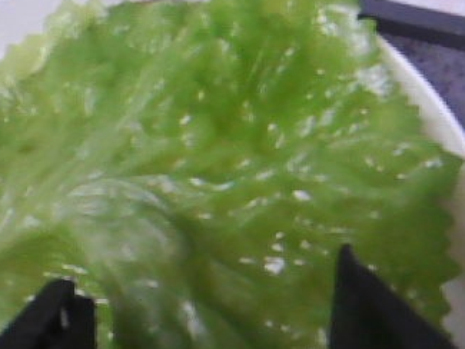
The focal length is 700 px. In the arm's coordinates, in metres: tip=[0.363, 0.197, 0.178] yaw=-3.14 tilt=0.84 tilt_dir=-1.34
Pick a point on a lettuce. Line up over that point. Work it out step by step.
Lettuce: at (199, 123)
Spot straight below the gripper: (231, 340)
Error right in the picture ~ -0.006 m
Error up in the picture ~ 0.047 m
Picture right, in the arm's axes = (cos(yaw), sin(yaw)) = (cos(-3.14), sin(-3.14)) = (-1.000, -0.002)
Picture up, in the arm's axes = (-sin(yaw), cos(yaw)) = (0.002, -1.000)
Move = error right * picture right + error up * picture up = -0.006 * (-1.000, -0.002) + 0.047 * (0.002, -1.000) = (0.006, -0.047) m
New position = tip + move = (0.363, 0.197) + (0.006, -0.047) = (0.369, 0.150) m
Distance to move = sqrt(0.006**2 + (-0.047)**2) = 0.047 m
Already lined up (within 0.02 m)? 0.047 >= 0.02, so no
